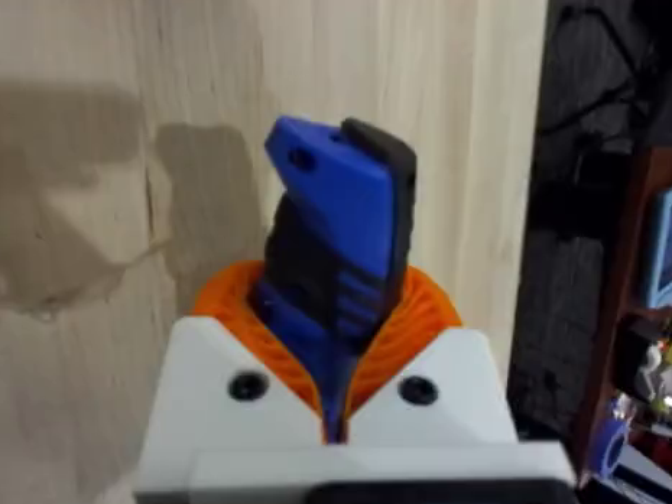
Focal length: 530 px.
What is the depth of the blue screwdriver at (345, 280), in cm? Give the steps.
Physical size ≈ 4.4 cm
Endpoints: (264, 273), (402, 286)
Size in the image = √((402 - 264)² + (286 - 273)²) = 139 px
Distance = focal length · physical size / size in the image = 530 · 4.4 / 139 = 16.8 cm
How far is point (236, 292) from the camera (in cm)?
17.4
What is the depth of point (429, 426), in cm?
12.1
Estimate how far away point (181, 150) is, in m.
0.23
